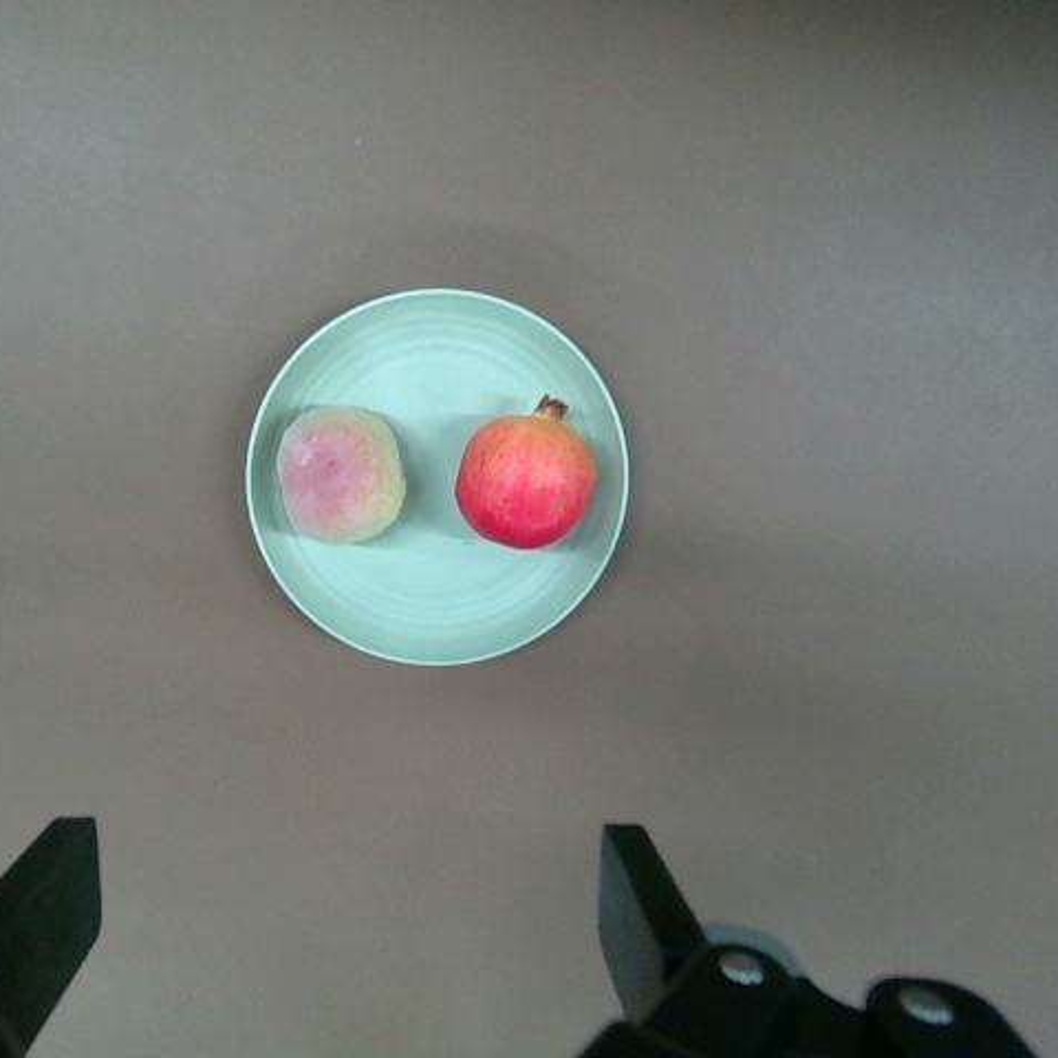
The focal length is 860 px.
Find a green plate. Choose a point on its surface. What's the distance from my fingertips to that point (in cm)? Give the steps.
Where the fingertips would meet: at (357, 842), depth ≈ 16.4 cm
Green plate: at (444, 362), depth ≈ 50.9 cm
Ahead = object depth - fingertip depth = 50.9 - 16.4 = 34.5 cm
Right of the fingertips ≈ 2.9 cm
Down from the fingertips ≈ -16.1 cm
Distance = √(ahead² + right² + down²) = √(34.5² + 2.9² + (-16.1)²) = 38.2 cm
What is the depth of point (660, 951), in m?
0.11
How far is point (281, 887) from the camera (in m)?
0.59
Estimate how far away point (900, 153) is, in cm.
48.5
